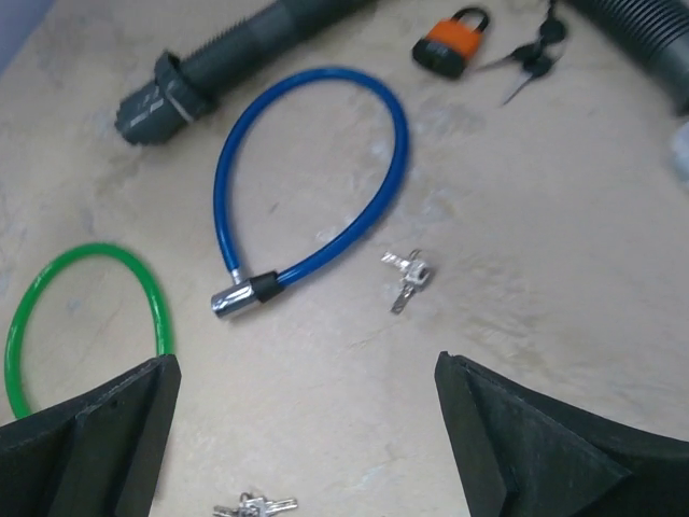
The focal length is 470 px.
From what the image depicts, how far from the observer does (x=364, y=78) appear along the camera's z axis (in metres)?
0.44

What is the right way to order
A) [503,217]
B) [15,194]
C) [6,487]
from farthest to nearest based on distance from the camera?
[15,194] > [503,217] > [6,487]

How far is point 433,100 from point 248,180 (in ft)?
0.61

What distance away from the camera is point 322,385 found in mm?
372

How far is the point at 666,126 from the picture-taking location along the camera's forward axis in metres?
0.36

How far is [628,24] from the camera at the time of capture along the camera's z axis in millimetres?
363

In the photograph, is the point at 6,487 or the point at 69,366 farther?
the point at 69,366

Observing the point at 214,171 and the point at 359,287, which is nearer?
the point at 359,287

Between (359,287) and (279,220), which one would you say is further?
(279,220)

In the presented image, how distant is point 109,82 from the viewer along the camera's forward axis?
539 mm

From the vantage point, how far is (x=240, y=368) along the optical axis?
39.3 centimetres

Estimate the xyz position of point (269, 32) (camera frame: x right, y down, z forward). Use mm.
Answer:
(-72, -215, 442)

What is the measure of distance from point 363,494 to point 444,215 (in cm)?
22.3

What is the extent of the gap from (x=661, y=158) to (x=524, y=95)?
11.3cm

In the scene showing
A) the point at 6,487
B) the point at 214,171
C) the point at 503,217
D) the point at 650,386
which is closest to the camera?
the point at 6,487

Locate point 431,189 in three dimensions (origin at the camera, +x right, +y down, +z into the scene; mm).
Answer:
(72, -58, 397)

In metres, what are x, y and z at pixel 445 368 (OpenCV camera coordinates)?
(0.030, 0.033, 0.140)

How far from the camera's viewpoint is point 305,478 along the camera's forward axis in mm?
355

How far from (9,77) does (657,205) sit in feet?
2.45

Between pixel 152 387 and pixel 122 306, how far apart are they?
365mm

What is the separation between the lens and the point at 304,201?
424mm

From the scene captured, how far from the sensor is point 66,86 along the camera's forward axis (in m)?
0.56

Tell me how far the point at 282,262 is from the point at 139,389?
30.4 centimetres
